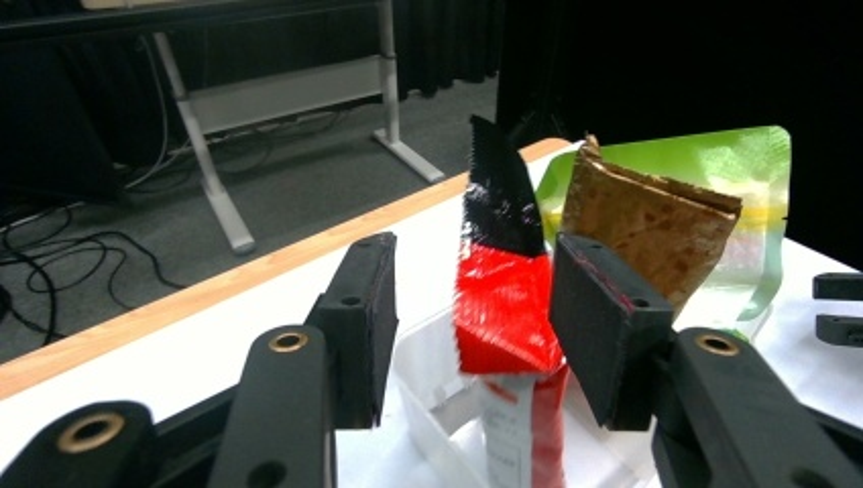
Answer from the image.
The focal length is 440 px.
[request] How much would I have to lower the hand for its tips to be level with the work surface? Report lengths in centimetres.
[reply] about 22.8 centimetres
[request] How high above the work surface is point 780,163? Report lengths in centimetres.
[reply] about 18.1 centimetres
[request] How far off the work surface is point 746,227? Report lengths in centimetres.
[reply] about 14.6 centimetres
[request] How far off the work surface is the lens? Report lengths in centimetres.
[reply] about 30.8 centimetres
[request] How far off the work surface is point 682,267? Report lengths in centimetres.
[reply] about 15.4 centimetres
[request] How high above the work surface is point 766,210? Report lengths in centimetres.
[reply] about 15.7 centimetres
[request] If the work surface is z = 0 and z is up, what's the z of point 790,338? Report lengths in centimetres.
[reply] about 0.0 centimetres
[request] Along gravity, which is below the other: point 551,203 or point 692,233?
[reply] point 551,203
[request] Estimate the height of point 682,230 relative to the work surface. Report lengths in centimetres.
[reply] about 17.4 centimetres
